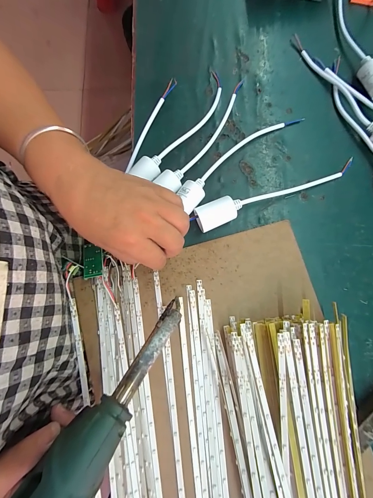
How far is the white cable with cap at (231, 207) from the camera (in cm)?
27.9
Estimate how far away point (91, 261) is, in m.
0.253
